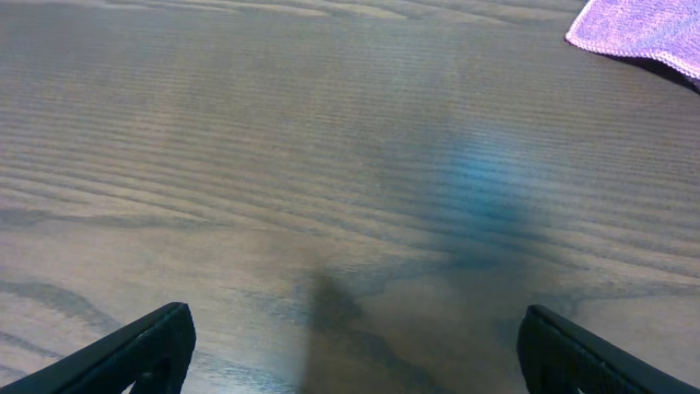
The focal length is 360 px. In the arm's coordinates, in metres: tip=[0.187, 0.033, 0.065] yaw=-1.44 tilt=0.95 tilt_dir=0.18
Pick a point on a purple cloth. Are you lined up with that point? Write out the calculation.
Purple cloth: pixel (648, 29)
Spot straight below the gripper: (362, 349)
Offset right in the image: about 0.197 m
Offset up in the image: about 0.199 m
Image right, in the arm's axes = (cos(yaw), sin(yaw)) = (cos(-1.44), sin(-1.44)) = (0.130, -0.991)
Image up, in the arm's axes = (-sin(yaw), cos(yaw)) = (0.991, 0.130)
Move = offset right * image right + offset up * image up = 0.197 * (0.130, -0.991) + 0.199 * (0.991, 0.130) = (0.223, -0.169) m
New position = tip + move = (0.187, 0.033) + (0.223, -0.169) = (0.410, -0.136) m
Length of the move = sqrt(0.223^2 + (-0.169)^2) = 0.280 m
Lined up (within 0.02 m)? 0.280 >= 0.02, so no
